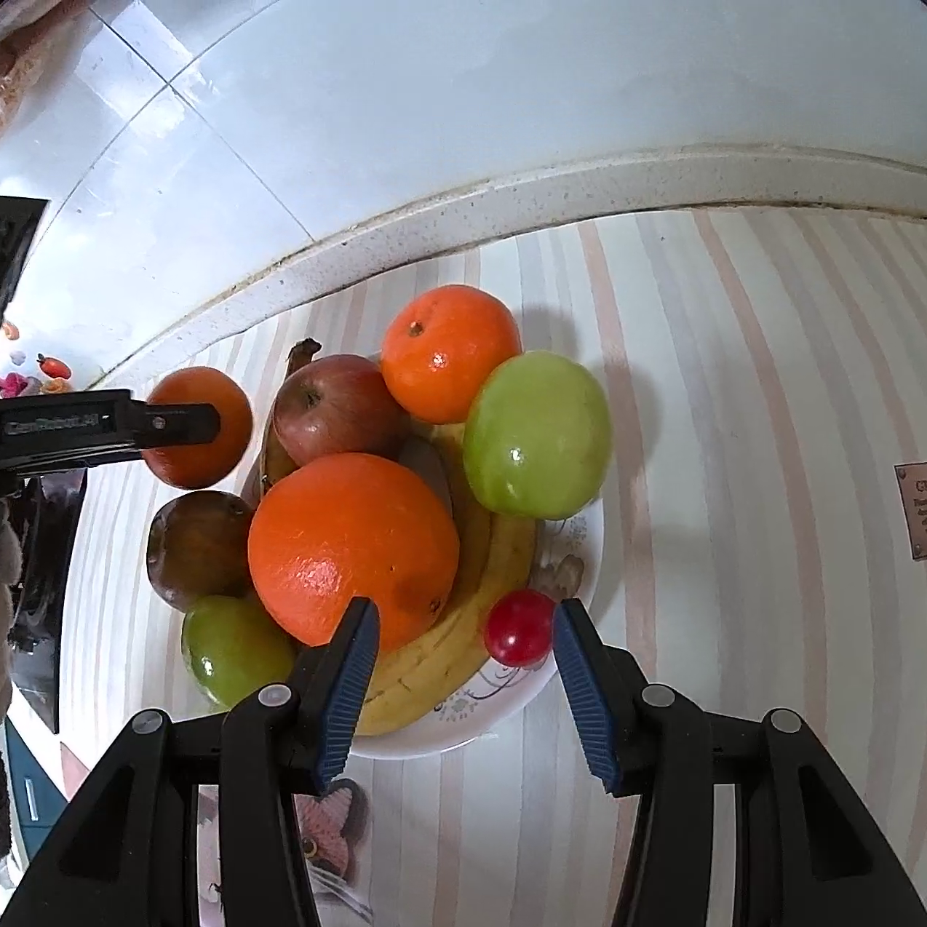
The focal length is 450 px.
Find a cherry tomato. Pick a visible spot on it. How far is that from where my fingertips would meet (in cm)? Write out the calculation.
Where the fingertips would meet: pixel (467, 618), depth ≈ 12.9 cm
Cherry tomato: pixel (517, 631), depth ≈ 15.6 cm
Ahead = object depth - fingertip depth = 15.6 - 12.9 = 2.7 cm
Right of the fingertips ≈ 1.8 cm
Down from the fingertips ≈ 1.3 cm
Distance = √(ahead² + right² + down²) = √(2.7² + 1.8² + 1.3²) = 3.5 cm
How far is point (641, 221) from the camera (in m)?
0.25
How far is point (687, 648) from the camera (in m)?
0.17
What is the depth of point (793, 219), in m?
0.21
